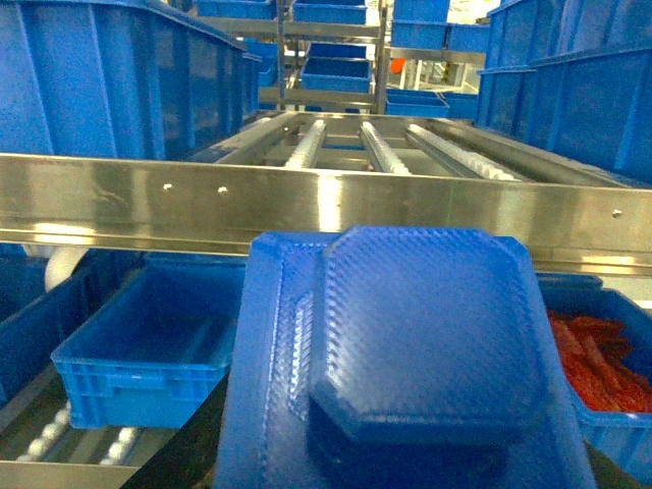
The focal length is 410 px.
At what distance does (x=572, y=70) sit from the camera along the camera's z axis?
0.66 m

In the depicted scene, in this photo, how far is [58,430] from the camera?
778mm

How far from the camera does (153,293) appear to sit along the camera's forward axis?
3.655ft

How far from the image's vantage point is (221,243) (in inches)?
17.57

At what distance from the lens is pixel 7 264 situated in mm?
1052

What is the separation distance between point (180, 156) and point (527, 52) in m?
0.82

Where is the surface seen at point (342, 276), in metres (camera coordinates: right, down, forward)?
(0.001, 0.004, 0.068)

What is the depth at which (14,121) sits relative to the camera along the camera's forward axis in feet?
1.32

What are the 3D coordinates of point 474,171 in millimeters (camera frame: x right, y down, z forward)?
(225, -136, 667)

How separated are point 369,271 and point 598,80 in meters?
0.69

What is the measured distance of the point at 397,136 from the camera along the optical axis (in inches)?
51.90

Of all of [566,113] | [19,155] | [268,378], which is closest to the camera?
[268,378]

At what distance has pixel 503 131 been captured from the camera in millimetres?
1033

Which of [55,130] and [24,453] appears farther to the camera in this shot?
[24,453]

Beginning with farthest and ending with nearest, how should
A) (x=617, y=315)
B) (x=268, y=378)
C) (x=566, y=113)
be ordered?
1. (x=617, y=315)
2. (x=566, y=113)
3. (x=268, y=378)

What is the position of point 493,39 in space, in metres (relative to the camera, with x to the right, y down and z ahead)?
(0.426, -0.584, 1.103)

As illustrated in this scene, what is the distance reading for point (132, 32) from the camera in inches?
14.97

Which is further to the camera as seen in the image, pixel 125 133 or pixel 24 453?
pixel 24 453

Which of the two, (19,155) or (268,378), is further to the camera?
(19,155)

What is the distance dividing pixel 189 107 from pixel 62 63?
15.8 centimetres

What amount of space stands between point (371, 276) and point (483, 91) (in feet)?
4.12

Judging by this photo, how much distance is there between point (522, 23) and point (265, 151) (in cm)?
70.9

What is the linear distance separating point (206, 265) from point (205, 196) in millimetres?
711
